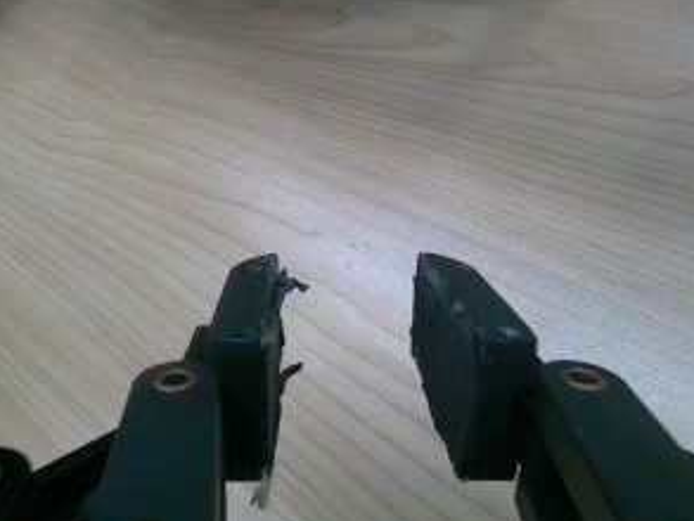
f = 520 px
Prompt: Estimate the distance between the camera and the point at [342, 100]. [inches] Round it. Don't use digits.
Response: eight inches

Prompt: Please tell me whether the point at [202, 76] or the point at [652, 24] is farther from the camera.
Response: the point at [202, 76]

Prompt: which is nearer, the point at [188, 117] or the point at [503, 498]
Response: the point at [503, 498]

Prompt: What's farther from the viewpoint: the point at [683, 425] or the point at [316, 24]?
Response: the point at [316, 24]

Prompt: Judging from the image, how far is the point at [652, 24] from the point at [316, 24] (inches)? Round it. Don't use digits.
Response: five inches

